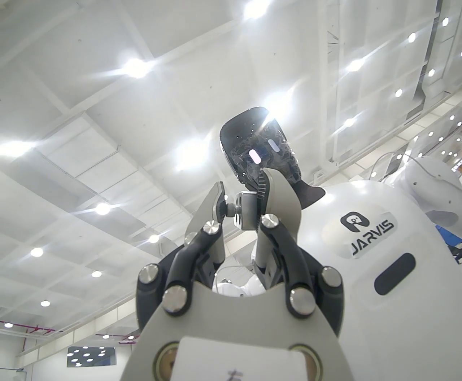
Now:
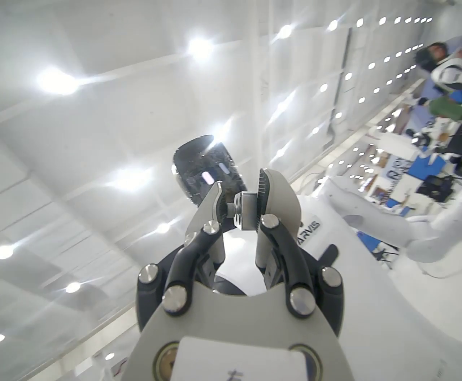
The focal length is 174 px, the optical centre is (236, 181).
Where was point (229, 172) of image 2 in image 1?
[278, 150]
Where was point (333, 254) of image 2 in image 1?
[409, 265]
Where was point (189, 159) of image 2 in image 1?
[236, 135]
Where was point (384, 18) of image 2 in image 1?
out of view
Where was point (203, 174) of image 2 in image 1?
[250, 152]
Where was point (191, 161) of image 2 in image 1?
[238, 138]
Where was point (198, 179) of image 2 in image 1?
[245, 158]
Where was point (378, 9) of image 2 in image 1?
out of view
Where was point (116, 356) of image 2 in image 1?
hidden
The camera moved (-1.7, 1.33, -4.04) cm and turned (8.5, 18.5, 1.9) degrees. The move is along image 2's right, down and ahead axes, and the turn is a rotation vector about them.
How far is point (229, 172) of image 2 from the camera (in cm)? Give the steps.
Match in image 1: (278, 150)
Lens distortion: small
Without the rotation = (278, 150) rotated by (-8.5, -18.5, -1.9) degrees = (220, 176)
Disparity in x = 220 − 229 = -9 px, too small to triangulate
Depth by eye ≈ 44.8 cm
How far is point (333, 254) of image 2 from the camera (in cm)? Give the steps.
Match in image 1: (409, 265)
Lens distortion: too large to triangulate
Depth by eye ≈ 29.2 cm
